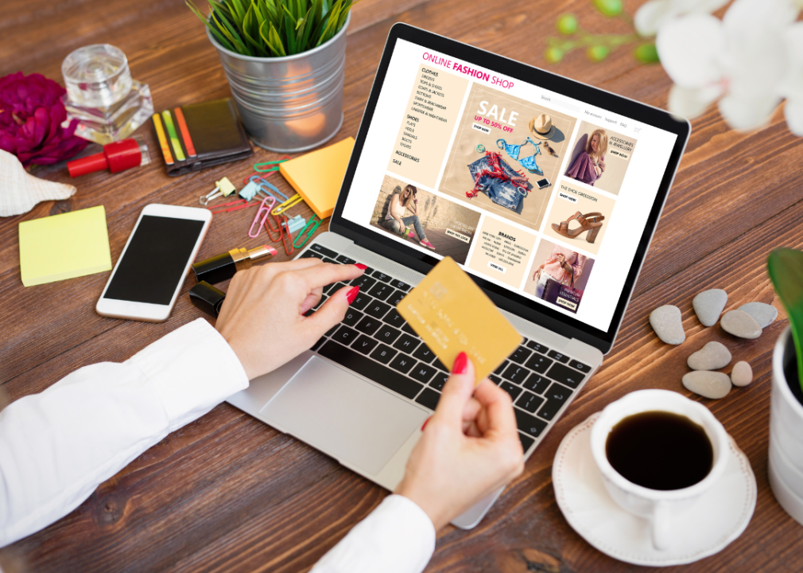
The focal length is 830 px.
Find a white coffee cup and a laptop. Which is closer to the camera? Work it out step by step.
White coffee cup: at (657, 497), depth ≈ 58.7 cm
Laptop: at (497, 220), depth ≈ 75.8 cm
Comparison: 58.7 < 75.8
Answer: white coffee cup
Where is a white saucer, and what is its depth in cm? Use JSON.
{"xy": [634, 529], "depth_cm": 62.7}
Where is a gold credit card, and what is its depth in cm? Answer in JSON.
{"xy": [459, 319], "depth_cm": 62.4}
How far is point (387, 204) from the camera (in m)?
0.80
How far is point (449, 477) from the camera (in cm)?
60.7
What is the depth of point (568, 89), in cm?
72.6
